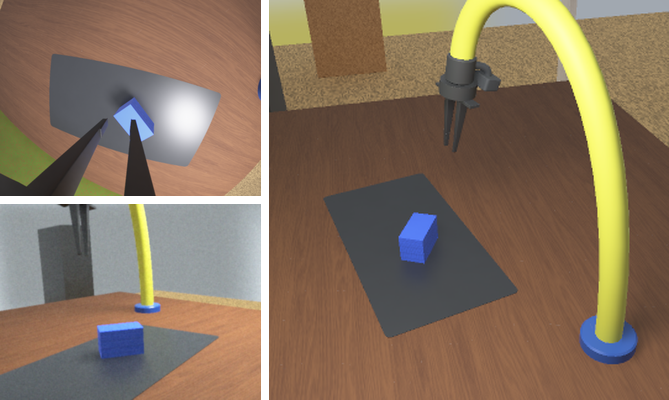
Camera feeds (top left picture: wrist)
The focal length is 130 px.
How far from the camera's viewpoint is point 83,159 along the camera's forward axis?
0.066 meters

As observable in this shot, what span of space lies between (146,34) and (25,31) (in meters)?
0.434

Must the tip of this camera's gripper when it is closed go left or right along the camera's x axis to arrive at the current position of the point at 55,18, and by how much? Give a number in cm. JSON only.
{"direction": "left", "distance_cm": 21.7}

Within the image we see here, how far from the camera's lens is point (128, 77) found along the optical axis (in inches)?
12.71

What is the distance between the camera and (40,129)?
0.441 m

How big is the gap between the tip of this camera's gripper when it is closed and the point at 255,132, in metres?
0.468

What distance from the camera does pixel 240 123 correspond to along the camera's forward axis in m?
0.299

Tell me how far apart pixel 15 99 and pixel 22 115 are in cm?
7.8

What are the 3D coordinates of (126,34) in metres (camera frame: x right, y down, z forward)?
(-0.009, -0.154, 0.295)

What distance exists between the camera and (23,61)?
1.219 feet

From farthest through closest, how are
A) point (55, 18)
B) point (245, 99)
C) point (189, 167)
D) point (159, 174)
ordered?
1. point (159, 174)
2. point (189, 167)
3. point (55, 18)
4. point (245, 99)

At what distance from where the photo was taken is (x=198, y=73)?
0.954 feet

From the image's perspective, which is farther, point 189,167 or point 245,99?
point 189,167

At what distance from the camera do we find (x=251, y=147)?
30.9 centimetres

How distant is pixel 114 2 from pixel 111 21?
0.056 m

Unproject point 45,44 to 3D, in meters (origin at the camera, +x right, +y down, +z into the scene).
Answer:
(-0.269, -0.167, 0.339)

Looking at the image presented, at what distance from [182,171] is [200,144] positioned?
0.398ft

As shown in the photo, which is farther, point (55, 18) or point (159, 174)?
point (159, 174)

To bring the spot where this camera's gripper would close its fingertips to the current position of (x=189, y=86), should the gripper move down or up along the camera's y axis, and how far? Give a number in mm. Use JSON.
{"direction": "up", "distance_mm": 53}

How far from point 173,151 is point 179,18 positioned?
1.170 feet

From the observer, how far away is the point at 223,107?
0.982ft

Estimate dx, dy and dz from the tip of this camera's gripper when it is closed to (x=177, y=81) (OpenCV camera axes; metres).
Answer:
(0.123, -0.064, 0.175)

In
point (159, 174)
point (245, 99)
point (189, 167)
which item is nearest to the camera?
point (245, 99)

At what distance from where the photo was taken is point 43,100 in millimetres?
397

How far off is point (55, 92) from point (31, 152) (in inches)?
18.44

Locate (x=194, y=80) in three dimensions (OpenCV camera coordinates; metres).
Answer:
(0.155, -0.043, 0.297)
